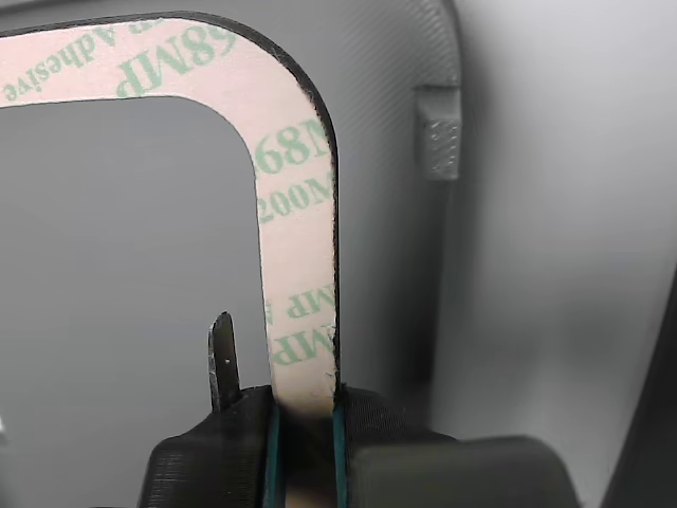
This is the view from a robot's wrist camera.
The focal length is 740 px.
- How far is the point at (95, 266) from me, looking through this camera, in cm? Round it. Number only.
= 18
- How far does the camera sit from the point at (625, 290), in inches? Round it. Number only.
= 9
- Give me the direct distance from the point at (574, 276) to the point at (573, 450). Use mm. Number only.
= 77
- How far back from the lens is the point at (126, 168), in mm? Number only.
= 168
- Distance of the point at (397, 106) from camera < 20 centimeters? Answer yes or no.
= yes
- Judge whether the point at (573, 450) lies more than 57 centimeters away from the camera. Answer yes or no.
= no
